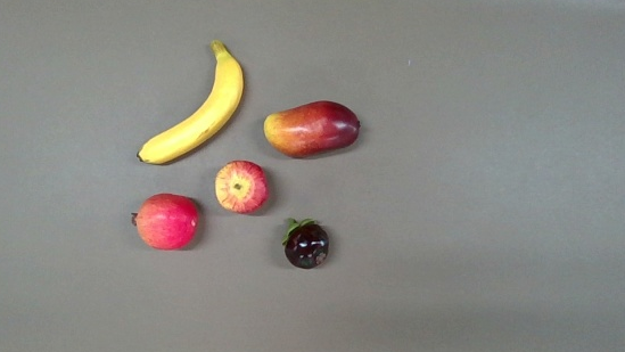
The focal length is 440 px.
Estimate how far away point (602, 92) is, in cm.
57.3
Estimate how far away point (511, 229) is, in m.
0.596
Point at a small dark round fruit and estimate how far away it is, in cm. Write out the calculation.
Location: (305, 245)
Edge pixels: (306, 223), (306, 269)
Size in pixels = 269 - 223 = 46 px
True size ≈ 5.9 cm
Distance = focal length × true size / size in pixels = 440 × 5.9 / 46 = 56.4 cm
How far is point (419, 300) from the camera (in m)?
0.613
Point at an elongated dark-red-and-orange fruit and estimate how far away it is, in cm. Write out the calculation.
Location: (312, 128)
Edge pixels: (266, 139), (357, 118)
Size in pixels = √((357 - 266)² + (139 - 118)²) = 93 px
True size ≈ 11.9 cm
Distance = focal length × true size / size in pixels = 440 × 11.9 / 93 = 56.3 cm
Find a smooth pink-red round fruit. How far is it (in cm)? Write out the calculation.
Location: (167, 221)
Edge pixels: (133, 222), (198, 222)
Size in pixels = 198 - 133 = 65 px
True size ≈ 8.3 cm
Distance = focal length × true size / size in pixels = 440 × 8.3 / 65 = 56.2 cm
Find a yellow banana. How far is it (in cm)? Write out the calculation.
Location: (196, 114)
Edge pixels: (165, 163), (235, 59)
Size in pixels = √((235 - 165)² + (163 - 59)²) = 125 px
True size ≈ 16.6 cm
Distance = focal length × true size / size in pixels = 440 × 16.6 / 125 = 58.4 cm
